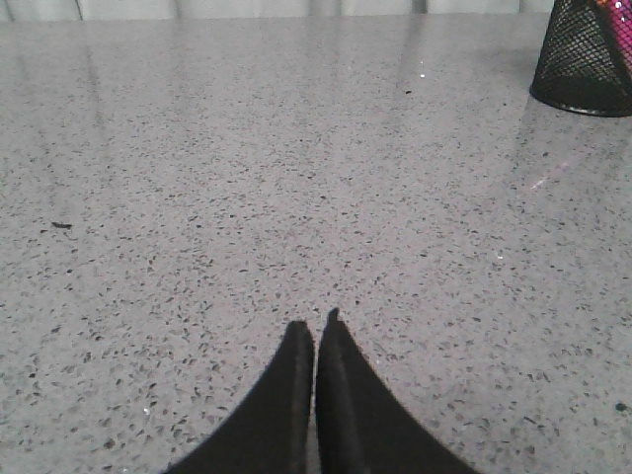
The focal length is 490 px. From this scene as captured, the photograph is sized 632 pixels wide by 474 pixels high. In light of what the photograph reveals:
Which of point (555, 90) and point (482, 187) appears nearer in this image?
point (482, 187)

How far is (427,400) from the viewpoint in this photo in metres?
0.16

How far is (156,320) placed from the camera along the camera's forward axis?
0.594ft

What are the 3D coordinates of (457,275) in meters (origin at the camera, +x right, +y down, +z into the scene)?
(0.059, 0.024, 0.206)

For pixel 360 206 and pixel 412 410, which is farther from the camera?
pixel 360 206

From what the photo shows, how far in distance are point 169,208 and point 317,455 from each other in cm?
16.6

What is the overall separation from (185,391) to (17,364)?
58 millimetres

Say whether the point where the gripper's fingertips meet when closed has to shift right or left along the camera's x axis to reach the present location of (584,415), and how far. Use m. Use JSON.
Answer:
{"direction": "right", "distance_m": 0.084}

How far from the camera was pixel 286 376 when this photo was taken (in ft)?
0.28

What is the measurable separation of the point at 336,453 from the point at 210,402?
0.09 meters

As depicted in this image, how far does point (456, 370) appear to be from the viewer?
0.17 metres

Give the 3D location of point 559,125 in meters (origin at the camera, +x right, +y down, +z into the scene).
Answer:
(0.166, -0.063, 0.336)

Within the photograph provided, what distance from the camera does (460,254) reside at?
21.8 cm

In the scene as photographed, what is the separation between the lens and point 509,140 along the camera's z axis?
0.32 metres

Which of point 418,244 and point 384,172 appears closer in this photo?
point 418,244

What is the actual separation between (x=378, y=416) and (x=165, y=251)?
0.521ft

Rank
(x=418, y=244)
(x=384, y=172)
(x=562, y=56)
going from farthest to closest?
(x=562, y=56), (x=384, y=172), (x=418, y=244)

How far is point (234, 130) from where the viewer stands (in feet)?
1.05

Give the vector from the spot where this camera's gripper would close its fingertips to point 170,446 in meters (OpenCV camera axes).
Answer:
(-0.042, 0.033, 0.025)

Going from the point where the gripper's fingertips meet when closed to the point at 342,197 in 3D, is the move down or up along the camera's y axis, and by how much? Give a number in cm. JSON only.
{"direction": "up", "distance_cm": 4.4}

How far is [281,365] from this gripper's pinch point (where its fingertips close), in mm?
28

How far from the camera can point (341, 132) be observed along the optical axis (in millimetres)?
320

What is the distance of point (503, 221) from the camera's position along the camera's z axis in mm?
240

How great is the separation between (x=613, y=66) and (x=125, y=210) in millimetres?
328

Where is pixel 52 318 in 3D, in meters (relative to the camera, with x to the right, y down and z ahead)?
(-0.097, 0.037, 0.181)

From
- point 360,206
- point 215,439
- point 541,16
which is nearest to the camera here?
point 215,439

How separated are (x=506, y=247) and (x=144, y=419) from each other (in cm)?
16.4
